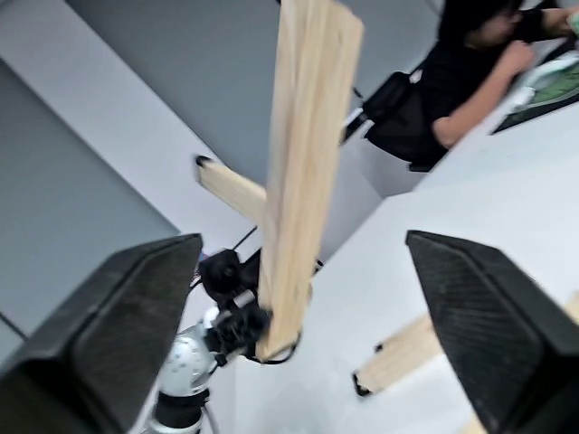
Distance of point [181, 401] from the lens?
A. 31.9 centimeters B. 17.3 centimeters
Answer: A
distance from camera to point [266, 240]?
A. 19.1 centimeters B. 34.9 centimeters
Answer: A
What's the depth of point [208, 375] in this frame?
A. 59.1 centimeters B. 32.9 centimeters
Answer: B
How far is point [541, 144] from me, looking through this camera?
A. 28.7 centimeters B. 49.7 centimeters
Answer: B
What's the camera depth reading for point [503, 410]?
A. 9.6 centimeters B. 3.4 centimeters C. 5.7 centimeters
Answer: C
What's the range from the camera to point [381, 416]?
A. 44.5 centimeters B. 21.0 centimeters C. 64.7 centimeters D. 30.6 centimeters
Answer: D
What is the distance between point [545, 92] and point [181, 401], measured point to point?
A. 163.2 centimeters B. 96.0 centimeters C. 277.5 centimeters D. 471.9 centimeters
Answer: B
